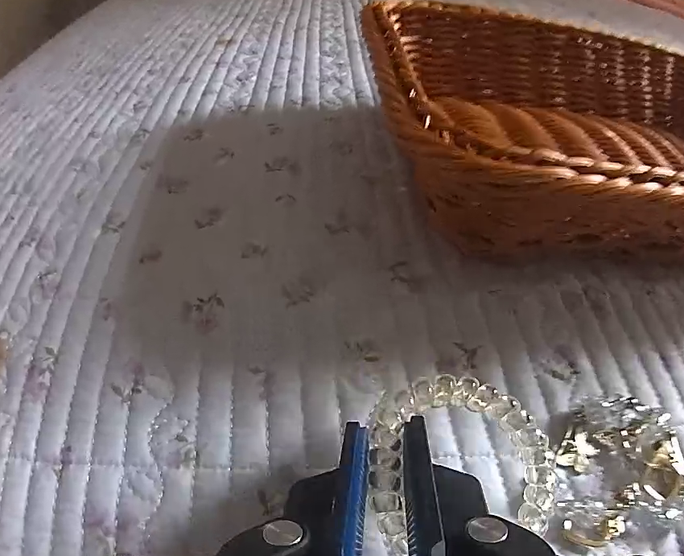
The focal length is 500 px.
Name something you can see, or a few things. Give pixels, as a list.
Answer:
- clear beaded bracelet (469, 402)

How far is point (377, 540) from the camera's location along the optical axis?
4.42 inches

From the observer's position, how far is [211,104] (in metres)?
0.29

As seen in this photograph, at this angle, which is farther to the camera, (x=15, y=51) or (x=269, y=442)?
(x=15, y=51)

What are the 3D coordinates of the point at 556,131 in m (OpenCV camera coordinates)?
(0.114, -0.082, 0.243)

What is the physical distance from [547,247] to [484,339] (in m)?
0.05

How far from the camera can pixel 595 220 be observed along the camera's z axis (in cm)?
15.7

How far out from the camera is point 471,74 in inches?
10.78

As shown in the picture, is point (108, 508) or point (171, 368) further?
point (171, 368)

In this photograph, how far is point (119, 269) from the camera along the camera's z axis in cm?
18.4

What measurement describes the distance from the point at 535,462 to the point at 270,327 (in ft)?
0.31

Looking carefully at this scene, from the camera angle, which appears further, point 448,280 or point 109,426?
point 448,280

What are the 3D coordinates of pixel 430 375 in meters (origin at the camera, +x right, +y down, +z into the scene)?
(0.028, 0.031, 0.154)

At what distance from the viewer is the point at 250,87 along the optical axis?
30.8 centimetres

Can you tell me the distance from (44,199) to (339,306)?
0.17m

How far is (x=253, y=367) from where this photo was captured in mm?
155

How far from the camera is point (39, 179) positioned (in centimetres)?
23.3

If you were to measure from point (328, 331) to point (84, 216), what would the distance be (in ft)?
0.43
